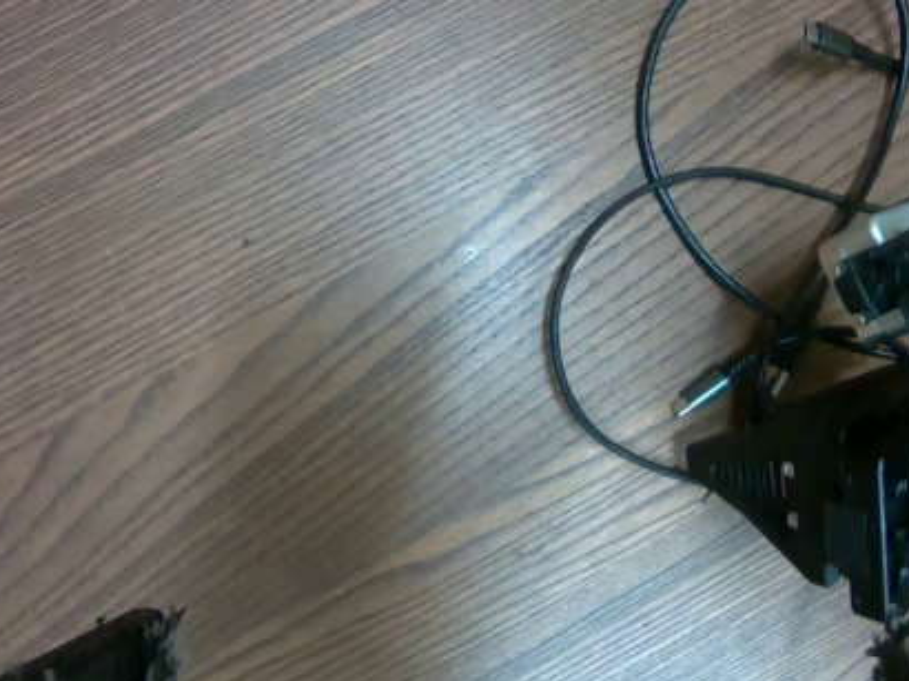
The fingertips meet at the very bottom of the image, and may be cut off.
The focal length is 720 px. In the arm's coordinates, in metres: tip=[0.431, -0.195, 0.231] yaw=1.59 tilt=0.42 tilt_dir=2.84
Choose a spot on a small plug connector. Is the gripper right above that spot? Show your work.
Small plug connector: pixel (830, 41)
Going straight down, the gripper lands at: (459, 445)
Offset right in the picture ≈ 0.167 m
Offset up in the picture ≈ 0.186 m
Picture right, in the arm's axes = (cos(yaw), sin(yaw)) = (cos(1.59), sin(1.59)) = (-0.019, 1.000)
Picture up, in the arm's axes = (-sin(yaw), cos(yaw)) = (-1.000, -0.019)
Move = offset right × picture right + offset up × picture up = 0.167 × (-0.019, 1.000) + 0.186 × (-1.000, -0.019) = (-0.189, 0.163) m
Target = tip + move = (0.431, -0.195) + (-0.189, 0.163) = (0.242, -0.032) m
Distance to move = √((-0.189)² + 0.163²) = 0.250 m
Lined up (within 0.02 m)? 0.250 ≥ 0.02, so no
